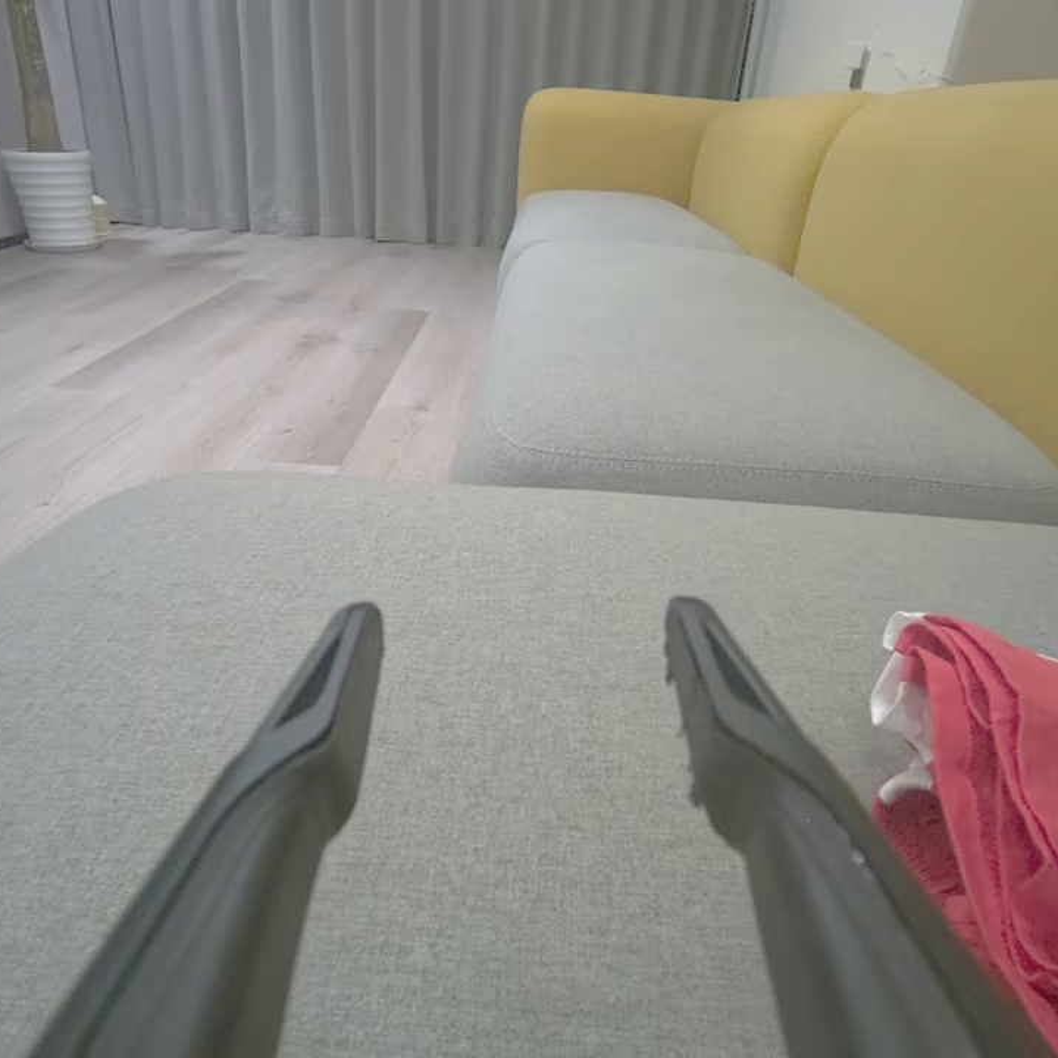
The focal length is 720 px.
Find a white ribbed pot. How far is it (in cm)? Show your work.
Location: (52, 174)
Edge pixels: (19, 203), (92, 195)
Span in the image = √((92 - 19)² + (203 - 195)²) = 73 px
Actual span ≈ 27.6 cm
Depth = focal length × actual span / span in the image = 720 × 27.6 / 73 = 272.2 cm
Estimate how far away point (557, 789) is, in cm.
24.4
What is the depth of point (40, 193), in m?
2.75
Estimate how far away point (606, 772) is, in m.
0.25
